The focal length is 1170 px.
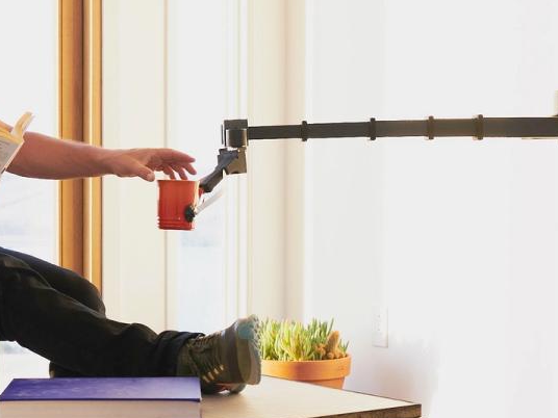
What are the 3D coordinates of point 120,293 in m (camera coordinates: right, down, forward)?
(-0.49, 0.26, 3.63)

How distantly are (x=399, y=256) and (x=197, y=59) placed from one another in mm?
985

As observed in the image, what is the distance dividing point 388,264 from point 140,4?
1153 millimetres

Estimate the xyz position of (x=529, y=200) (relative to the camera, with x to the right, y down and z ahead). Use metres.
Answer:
(0.63, -0.02, 2.99)

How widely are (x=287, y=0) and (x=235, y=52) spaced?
24 cm

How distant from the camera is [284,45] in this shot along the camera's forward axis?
12.5 ft

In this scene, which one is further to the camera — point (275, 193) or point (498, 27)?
point (275, 193)

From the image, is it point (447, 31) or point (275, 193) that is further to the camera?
point (275, 193)

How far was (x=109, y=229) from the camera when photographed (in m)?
3.62

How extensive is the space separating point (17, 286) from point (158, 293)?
184cm

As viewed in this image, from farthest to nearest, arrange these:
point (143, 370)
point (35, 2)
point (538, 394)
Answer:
point (35, 2)
point (538, 394)
point (143, 370)

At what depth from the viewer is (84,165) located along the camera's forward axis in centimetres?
247

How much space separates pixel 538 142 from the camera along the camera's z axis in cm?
298

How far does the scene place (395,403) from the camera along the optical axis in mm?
1739

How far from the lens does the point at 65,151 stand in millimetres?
2487

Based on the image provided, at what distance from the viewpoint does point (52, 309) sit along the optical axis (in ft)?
6.04

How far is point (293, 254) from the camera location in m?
3.76

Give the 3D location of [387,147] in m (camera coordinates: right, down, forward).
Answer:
(0.31, -0.18, 3.38)

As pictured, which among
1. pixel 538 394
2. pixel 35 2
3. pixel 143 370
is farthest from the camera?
pixel 35 2

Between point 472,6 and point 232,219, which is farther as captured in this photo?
point 232,219

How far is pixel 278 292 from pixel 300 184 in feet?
1.17

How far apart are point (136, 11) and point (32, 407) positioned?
2.38 metres

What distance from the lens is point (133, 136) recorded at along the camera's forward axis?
3681mm
